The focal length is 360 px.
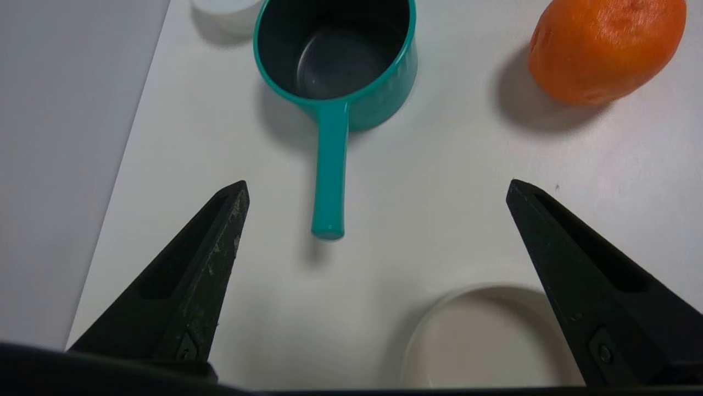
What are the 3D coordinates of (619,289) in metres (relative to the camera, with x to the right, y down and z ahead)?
(0.058, 0.020, 0.075)

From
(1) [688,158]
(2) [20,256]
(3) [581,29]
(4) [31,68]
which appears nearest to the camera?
(3) [581,29]

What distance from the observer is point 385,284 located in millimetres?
260

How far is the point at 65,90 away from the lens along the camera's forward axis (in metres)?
0.28

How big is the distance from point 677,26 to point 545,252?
6.63 inches

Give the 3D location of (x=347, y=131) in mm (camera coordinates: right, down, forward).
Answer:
(0, -40, 220)

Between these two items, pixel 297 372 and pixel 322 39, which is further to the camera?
pixel 322 39

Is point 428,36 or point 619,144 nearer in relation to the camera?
point 619,144

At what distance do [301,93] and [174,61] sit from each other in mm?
143

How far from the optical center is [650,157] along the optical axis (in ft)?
0.74

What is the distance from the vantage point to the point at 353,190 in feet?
0.90

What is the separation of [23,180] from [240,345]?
8.35 inches

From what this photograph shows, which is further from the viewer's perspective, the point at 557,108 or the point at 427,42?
the point at 427,42

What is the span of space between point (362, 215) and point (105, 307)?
0.26 meters

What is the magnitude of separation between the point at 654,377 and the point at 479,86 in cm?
23.3

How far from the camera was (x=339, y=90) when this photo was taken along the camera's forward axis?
0.948 feet

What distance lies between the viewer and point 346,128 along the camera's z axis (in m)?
0.22

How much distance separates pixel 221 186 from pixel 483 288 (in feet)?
0.73

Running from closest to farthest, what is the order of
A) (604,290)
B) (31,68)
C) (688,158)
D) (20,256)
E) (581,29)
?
(604,290)
(581,29)
(688,158)
(31,68)
(20,256)

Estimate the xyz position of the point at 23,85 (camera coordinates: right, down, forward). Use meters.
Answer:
(-0.237, -0.080, 0.256)

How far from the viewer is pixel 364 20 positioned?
0.29 m

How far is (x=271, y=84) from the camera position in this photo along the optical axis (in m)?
0.23

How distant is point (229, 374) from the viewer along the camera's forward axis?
28.9 cm
